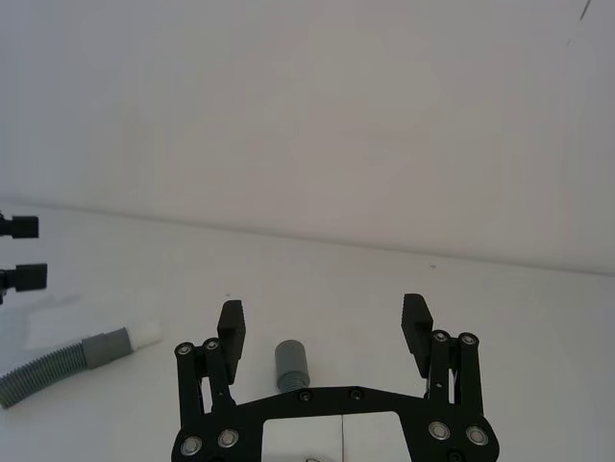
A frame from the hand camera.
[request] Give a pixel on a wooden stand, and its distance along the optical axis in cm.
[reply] No wooden stand in view, so I can't say.
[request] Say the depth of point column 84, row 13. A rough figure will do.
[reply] 47 cm.
